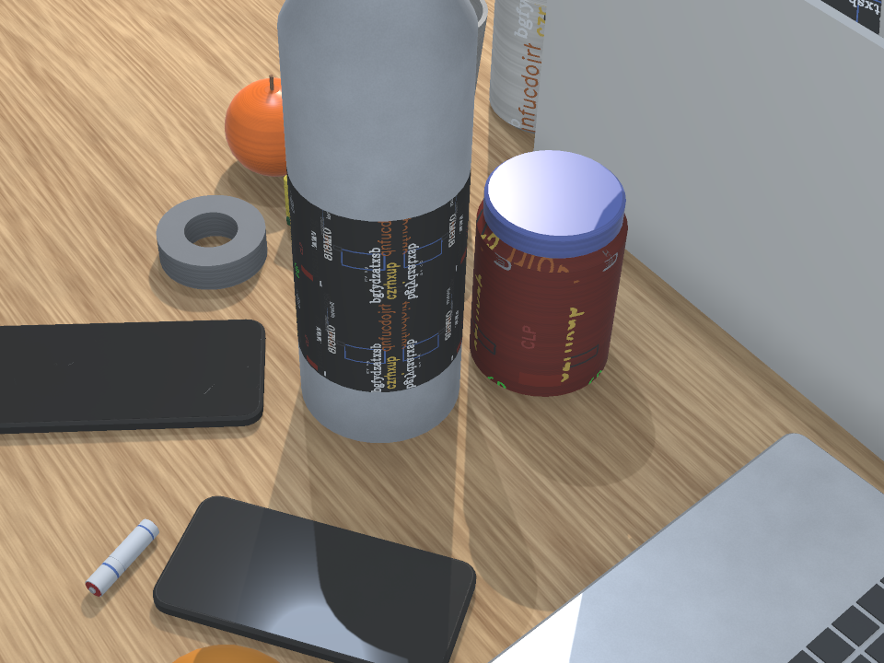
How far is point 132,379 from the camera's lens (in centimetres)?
76.4

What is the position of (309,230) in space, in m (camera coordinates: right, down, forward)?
(-0.062, -0.047, 0.660)

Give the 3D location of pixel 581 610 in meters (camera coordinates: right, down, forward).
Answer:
(0.066, 0.132, 0.662)

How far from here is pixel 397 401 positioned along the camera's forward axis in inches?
28.60

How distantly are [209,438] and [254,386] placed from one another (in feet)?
0.127

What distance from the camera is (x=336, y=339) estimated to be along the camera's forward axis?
0.699 meters

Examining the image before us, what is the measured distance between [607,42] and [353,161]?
0.240 metres

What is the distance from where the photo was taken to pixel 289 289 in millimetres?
830

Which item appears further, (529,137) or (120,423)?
(529,137)

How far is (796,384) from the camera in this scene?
781 mm

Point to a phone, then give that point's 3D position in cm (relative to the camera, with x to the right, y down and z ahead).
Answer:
[314,587], at (-6.1, 12.2, 67.2)

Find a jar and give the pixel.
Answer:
(546, 272)

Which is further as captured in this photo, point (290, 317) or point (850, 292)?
point (290, 317)

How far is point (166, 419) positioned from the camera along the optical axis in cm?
74.6

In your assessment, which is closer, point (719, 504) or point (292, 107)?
point (292, 107)

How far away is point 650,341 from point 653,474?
0.326ft

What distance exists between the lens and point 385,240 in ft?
2.121

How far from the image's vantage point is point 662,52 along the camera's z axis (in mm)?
758

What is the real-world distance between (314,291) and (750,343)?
0.266 m
